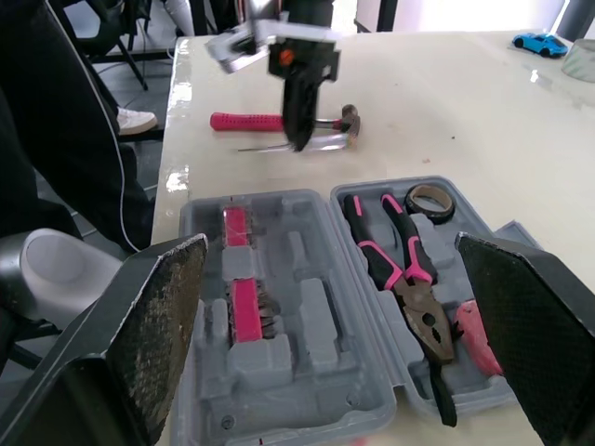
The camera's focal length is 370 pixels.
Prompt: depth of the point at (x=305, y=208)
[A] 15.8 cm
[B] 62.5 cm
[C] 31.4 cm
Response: [C] 31.4 cm

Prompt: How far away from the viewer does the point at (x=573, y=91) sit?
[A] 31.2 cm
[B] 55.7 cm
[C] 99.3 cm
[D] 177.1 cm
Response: [B] 55.7 cm

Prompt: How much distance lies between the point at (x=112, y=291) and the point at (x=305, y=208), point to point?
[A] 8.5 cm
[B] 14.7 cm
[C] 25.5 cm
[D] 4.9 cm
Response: [C] 25.5 cm

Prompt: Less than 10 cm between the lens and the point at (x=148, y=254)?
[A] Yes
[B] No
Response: [A] Yes

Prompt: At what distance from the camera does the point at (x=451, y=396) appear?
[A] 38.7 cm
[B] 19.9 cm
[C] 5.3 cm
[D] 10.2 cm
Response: [B] 19.9 cm

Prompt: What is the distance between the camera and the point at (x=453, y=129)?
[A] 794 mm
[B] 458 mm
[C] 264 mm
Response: [B] 458 mm

